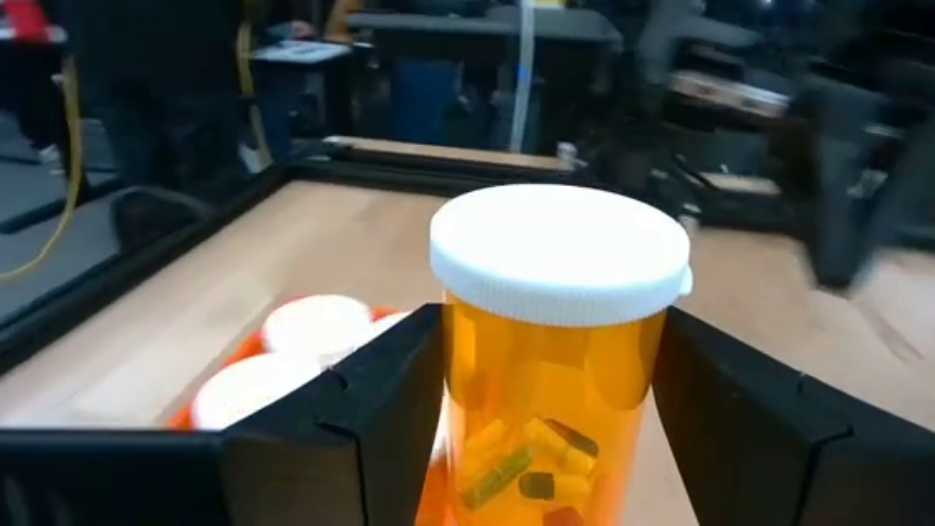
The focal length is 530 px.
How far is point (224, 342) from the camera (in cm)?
32.2
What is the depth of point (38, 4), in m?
1.767
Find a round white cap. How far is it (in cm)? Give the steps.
Pixel: (561, 255)
Endpoints: (431, 255), (687, 255)
Size in pixels = 687 - 431 = 256 px
True size: about 4.4 cm
Distance from the camera = focal length * true size / size in pixels = 530 * 4.4 / 256 = 9.1 cm
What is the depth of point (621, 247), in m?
0.094
